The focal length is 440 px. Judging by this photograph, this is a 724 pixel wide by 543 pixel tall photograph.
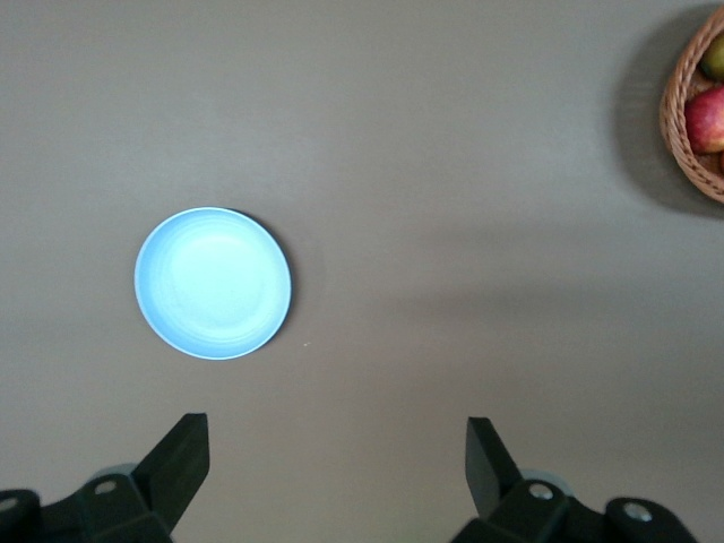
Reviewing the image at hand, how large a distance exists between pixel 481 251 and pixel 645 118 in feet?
0.865

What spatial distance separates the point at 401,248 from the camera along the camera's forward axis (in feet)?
1.894

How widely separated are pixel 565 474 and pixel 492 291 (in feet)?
0.985

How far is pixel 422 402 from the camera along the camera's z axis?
24.26 inches

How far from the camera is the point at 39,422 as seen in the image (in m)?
0.620

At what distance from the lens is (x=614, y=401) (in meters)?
0.617

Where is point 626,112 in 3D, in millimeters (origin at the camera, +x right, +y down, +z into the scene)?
(329, -207, 549)

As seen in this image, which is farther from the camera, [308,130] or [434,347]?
[434,347]

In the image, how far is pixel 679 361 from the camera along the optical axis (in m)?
0.608

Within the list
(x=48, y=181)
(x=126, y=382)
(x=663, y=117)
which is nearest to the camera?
(x=663, y=117)

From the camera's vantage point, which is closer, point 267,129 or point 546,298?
point 267,129

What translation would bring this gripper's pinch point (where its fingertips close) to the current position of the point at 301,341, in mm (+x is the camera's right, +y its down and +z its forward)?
(-77, 26, 435)

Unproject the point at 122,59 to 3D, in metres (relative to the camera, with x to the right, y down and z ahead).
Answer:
(-0.299, -0.267, 0.535)

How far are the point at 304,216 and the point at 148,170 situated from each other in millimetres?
208

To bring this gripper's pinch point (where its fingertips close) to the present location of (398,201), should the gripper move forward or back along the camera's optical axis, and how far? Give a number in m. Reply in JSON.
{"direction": "forward", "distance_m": 0.402}

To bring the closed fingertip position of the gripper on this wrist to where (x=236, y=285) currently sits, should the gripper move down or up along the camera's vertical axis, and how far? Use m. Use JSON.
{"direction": "up", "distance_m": 0.050}

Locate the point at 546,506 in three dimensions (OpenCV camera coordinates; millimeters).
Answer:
(41, 52, 99)

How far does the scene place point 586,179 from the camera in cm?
56.3

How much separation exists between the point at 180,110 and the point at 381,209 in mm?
281

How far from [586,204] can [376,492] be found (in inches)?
19.67

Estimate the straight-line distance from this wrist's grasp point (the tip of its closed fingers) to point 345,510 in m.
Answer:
0.561

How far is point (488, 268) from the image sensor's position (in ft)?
1.912

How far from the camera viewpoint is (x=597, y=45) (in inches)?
21.03

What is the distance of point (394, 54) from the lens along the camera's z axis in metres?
0.535

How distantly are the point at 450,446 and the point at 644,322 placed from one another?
318 mm

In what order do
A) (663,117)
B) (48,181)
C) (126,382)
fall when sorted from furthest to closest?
(126,382) → (48,181) → (663,117)

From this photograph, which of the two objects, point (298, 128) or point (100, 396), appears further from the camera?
point (100, 396)
